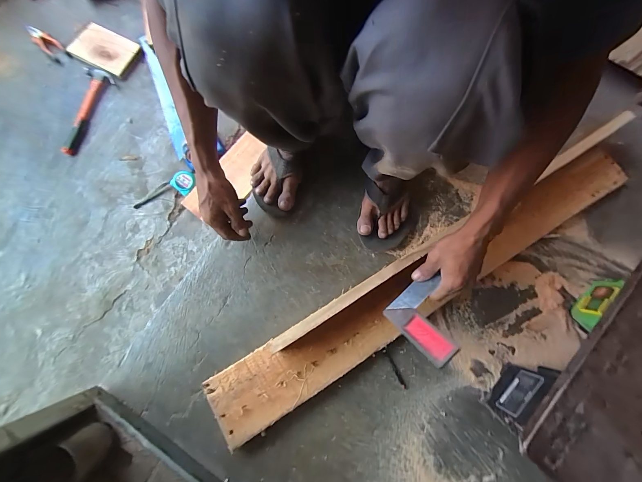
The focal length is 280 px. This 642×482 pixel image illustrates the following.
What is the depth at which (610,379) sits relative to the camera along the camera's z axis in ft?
1.023

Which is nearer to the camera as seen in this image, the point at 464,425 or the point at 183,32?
the point at 183,32

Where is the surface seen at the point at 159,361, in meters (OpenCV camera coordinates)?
(-0.298, 0.223, 0.515)

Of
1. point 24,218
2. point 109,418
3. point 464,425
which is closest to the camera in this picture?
point 109,418

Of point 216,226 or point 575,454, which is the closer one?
point 575,454

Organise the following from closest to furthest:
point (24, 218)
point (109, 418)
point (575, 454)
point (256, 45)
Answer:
1. point (256, 45)
2. point (575, 454)
3. point (109, 418)
4. point (24, 218)

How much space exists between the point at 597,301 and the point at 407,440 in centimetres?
38.5

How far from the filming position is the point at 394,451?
50.5cm

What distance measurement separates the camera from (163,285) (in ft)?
2.217

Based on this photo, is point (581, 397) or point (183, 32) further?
point (581, 397)

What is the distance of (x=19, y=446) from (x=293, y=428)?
369mm

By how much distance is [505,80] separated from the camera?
0.549 feet

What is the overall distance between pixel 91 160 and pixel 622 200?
129.9cm

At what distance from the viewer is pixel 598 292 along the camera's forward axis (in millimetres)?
402

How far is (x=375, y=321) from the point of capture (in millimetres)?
524

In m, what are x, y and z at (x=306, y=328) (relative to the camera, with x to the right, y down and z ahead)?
(-0.024, 0.143, 0.455)

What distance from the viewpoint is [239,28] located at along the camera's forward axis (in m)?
0.183

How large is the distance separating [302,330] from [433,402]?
0.983 feet

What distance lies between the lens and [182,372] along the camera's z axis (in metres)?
0.512

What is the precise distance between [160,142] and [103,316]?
18.49 inches

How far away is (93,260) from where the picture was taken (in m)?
0.677

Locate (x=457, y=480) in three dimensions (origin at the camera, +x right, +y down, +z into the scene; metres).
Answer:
(0.246, 0.432, 0.500)

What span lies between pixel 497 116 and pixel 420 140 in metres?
0.049
